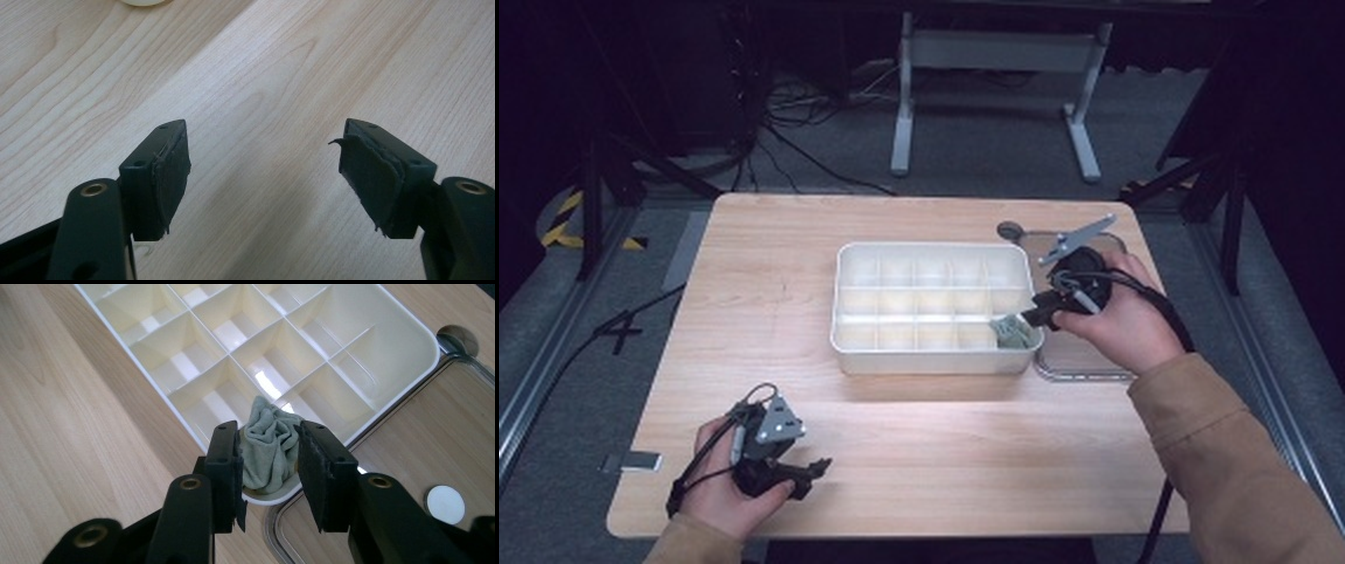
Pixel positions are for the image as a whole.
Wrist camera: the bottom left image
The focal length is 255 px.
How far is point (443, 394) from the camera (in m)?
0.266
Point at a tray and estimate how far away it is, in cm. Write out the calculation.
Pixel: (407, 348)
Edge pixels: (140, 366), (435, 366)
Span in the image = 435 - 140 = 295 px
Actual span: about 25.1 cm
Depth = focal length * actual span / span in the image = 255 * 25.1 / 295 = 21.7 cm
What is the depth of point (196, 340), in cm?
26.5
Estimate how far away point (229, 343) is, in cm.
27.2
